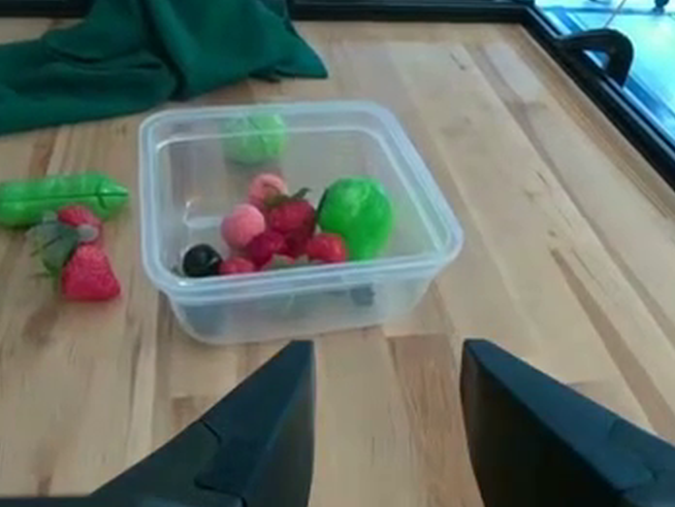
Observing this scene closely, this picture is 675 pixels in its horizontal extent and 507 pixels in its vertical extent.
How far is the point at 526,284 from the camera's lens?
413mm

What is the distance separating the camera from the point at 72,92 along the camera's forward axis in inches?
21.17

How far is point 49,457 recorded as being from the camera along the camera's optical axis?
29.6 centimetres

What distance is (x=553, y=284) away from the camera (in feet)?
1.36

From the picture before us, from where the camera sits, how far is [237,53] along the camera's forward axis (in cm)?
58.3

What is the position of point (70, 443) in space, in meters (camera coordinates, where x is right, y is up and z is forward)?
(-0.129, -0.092, 0.303)

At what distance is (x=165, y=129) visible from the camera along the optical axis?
1.318ft

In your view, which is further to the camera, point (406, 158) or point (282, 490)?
point (406, 158)

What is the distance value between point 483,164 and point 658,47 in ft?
9.53

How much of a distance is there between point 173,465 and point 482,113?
0.56m

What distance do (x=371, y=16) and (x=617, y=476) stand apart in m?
0.73

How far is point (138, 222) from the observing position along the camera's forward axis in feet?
1.41

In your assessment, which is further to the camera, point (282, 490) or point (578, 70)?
point (578, 70)

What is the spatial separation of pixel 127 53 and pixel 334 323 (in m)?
0.35

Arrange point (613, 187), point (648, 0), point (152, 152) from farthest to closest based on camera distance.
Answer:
point (648, 0), point (613, 187), point (152, 152)

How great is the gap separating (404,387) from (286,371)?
0.861ft

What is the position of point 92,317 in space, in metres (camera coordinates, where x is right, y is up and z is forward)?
(-0.142, -0.037, 0.363)

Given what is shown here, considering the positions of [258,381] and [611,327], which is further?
[611,327]

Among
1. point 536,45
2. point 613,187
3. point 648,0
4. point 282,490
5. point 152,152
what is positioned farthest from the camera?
point 648,0

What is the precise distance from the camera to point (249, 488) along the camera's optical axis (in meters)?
0.06

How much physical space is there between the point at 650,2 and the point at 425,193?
3.62m

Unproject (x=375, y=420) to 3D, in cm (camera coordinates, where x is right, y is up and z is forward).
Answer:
(2.0, -8.6, 32.6)

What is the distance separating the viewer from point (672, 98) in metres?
2.56
